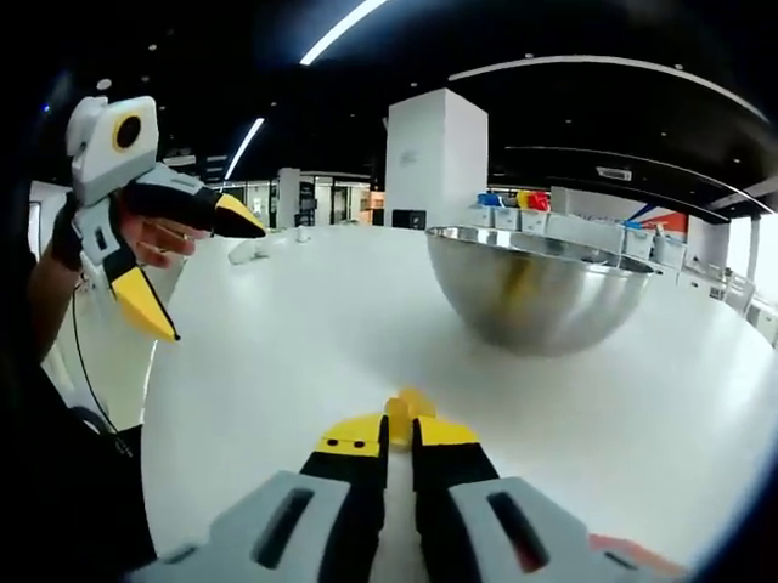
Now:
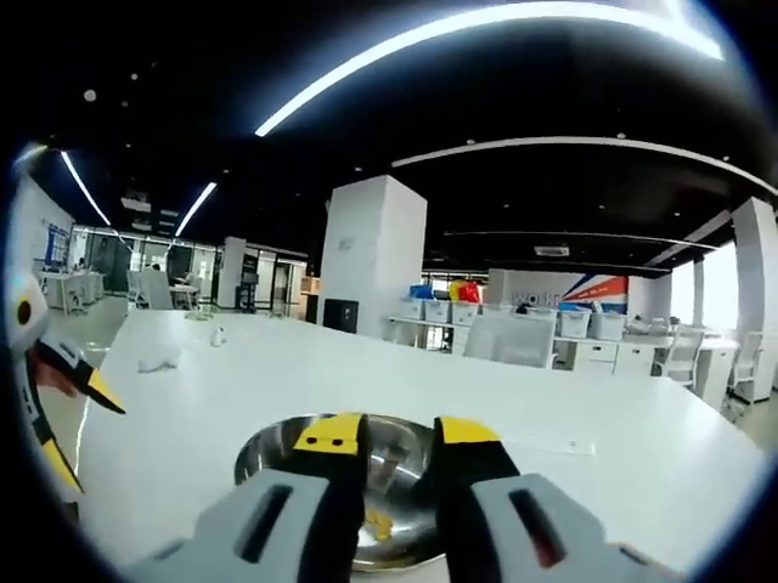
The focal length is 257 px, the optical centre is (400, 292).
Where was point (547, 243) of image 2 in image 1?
[610, 164]
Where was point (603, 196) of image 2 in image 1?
[664, 124]
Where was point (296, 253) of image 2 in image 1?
[353, 175]
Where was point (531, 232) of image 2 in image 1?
[594, 151]
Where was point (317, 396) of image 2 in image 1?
[427, 262]
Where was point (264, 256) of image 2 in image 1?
[320, 182]
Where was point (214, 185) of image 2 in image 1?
[262, 120]
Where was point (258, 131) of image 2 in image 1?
[303, 60]
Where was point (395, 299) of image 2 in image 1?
[463, 207]
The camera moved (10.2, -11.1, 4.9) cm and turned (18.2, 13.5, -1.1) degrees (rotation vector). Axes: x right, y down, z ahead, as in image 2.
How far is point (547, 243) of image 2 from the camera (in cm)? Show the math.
In image 1: (610, 164)
Lens distortion: too large to triangulate
Depth by eye ≈ 527.9 cm
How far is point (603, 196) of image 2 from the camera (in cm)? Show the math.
In image 1: (664, 124)
Lens distortion: too large to triangulate
Depth by eye ≈ 270.9 cm
